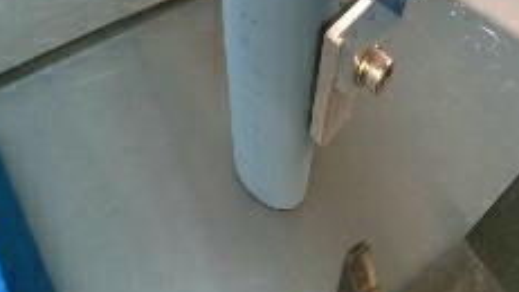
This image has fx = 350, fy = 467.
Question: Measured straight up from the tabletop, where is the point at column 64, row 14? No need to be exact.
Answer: Roughly 2 cm.

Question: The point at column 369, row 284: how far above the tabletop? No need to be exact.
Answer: Roughly 7 cm.

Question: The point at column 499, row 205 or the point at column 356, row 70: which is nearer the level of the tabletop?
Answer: The point at column 499, row 205.

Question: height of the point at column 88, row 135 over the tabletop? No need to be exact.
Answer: Roughly 0 cm.

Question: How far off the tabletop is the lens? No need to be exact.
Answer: Roughly 15 cm.

